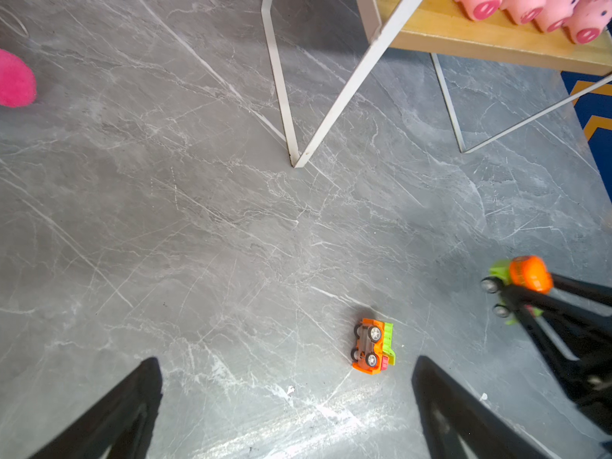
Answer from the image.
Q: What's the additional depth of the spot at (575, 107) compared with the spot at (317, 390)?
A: Around 14.8 in.
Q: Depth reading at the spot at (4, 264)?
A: Around 7.1 in.
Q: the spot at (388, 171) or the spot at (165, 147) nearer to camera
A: The spot at (165, 147).
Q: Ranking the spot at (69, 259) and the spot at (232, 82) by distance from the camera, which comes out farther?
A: The spot at (232, 82).
